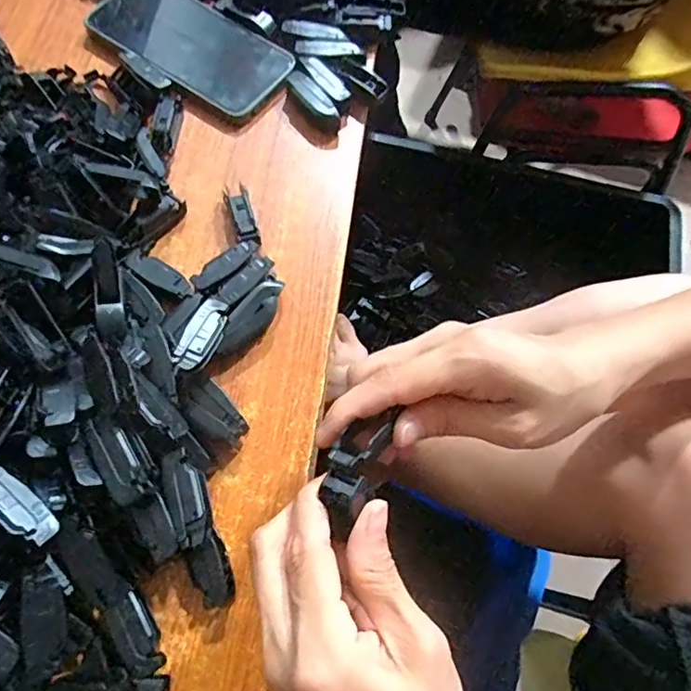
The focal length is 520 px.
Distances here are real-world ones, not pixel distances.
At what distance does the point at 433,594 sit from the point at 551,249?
53.4cm

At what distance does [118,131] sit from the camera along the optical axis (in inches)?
13.81

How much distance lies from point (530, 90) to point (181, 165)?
55.3 cm

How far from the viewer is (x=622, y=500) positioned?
0.29m

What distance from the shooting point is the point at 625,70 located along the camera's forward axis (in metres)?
0.68

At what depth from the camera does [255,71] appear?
0.40m

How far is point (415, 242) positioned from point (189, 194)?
1.648ft

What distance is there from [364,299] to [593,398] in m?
0.57

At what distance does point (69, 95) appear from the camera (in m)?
0.38

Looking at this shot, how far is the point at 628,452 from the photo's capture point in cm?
29.9

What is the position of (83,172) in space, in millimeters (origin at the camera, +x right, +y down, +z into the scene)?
(-166, -110, 319)

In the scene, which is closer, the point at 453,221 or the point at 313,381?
the point at 313,381

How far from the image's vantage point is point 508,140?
789mm

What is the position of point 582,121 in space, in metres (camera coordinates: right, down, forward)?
(0.327, -0.312, 0.736)

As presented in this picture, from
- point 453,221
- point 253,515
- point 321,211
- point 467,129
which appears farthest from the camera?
point 467,129

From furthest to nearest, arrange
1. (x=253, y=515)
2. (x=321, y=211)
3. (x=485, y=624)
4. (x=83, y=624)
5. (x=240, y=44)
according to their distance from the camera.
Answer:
(x=485, y=624), (x=240, y=44), (x=321, y=211), (x=253, y=515), (x=83, y=624)

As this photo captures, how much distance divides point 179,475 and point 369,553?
0.11m

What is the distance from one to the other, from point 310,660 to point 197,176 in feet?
1.04

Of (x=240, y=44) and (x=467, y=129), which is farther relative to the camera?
(x=467, y=129)

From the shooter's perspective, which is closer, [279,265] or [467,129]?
[279,265]

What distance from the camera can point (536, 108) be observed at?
739 millimetres

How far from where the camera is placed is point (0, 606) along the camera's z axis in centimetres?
23.5

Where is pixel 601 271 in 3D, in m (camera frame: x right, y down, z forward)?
(0.384, -0.112, 0.800)
